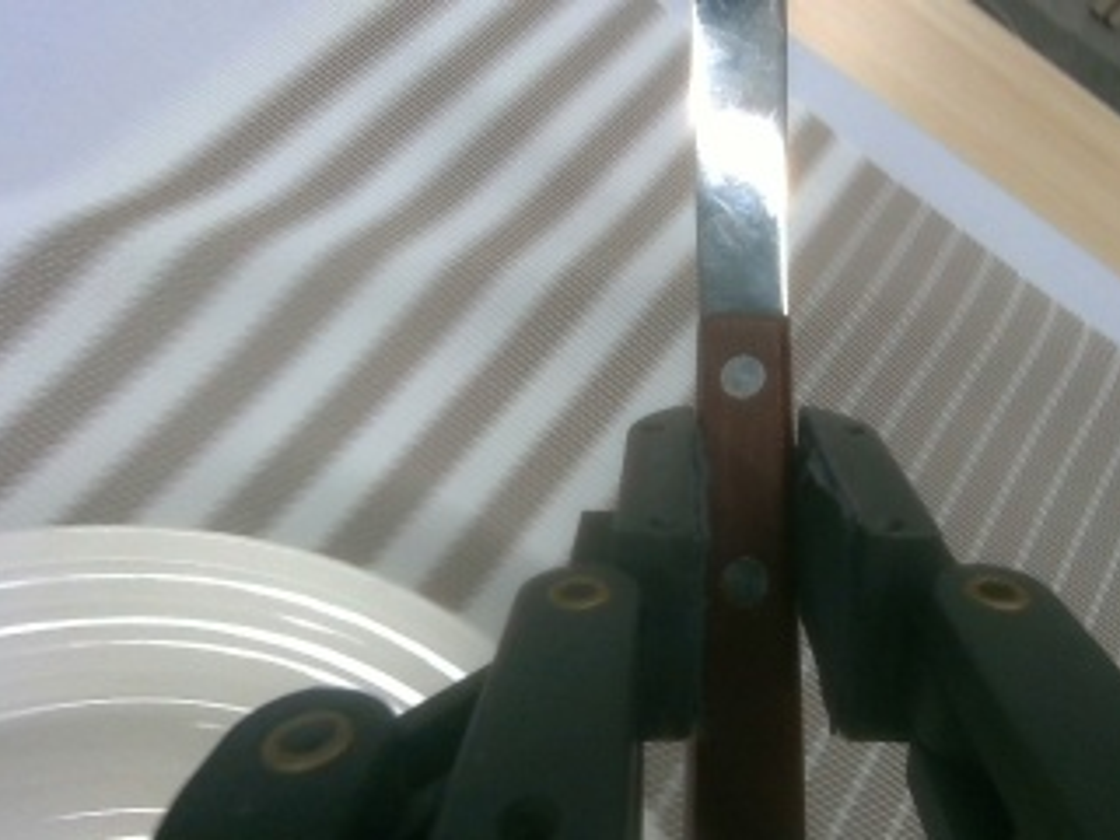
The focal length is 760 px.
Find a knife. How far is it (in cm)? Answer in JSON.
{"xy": [747, 743], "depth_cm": 8.5}
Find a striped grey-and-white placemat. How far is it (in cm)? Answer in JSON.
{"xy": [316, 337], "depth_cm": 18.2}
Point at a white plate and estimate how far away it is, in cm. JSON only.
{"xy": [124, 635], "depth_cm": 13.0}
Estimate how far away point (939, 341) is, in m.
0.226
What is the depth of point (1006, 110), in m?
0.279
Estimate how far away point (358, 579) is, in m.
0.137
